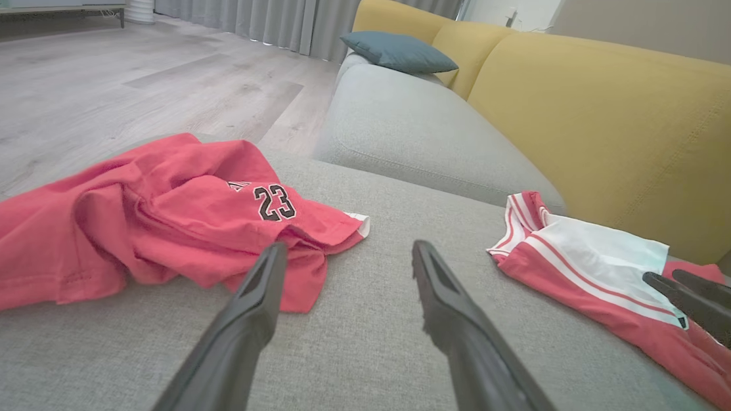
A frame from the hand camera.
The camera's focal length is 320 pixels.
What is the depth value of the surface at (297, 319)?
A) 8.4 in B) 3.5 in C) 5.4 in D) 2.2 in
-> A
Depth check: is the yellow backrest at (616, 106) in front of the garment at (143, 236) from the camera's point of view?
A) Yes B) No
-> B
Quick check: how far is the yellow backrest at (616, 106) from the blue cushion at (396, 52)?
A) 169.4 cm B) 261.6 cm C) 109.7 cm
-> C
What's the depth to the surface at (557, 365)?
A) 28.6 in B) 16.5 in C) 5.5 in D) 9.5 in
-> D
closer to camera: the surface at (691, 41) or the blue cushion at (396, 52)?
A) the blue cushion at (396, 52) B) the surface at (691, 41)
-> B
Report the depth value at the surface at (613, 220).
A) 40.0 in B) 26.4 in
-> B
